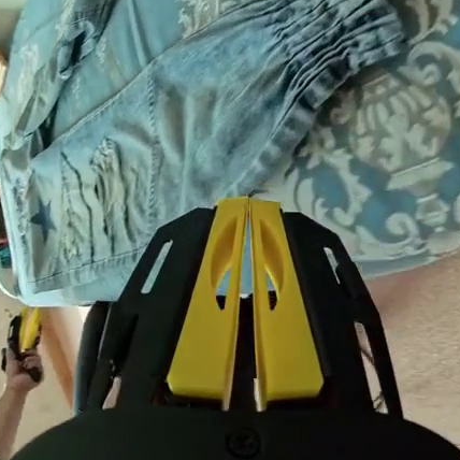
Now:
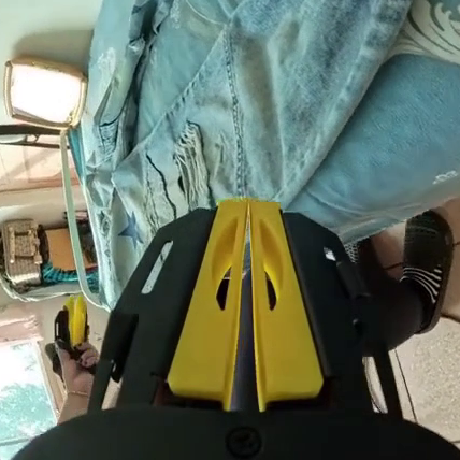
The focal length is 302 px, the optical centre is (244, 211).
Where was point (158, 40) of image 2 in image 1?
[82, 67]
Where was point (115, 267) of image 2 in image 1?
[33, 272]
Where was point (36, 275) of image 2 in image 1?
out of view
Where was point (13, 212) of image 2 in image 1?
out of view
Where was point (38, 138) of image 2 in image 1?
out of view
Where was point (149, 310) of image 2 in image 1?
on the gripper
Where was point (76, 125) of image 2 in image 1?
out of view
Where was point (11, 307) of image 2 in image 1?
out of view
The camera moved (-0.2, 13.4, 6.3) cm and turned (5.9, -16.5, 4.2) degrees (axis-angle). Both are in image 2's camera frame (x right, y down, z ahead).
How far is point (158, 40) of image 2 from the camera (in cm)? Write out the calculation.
In image 1: (82, 67)
Lens distortion: too large to triangulate
Depth ~ 51.0 cm
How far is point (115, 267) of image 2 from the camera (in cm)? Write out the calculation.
In image 1: (33, 272)
Lens distortion: too large to triangulate
Depth ~ 75.3 cm
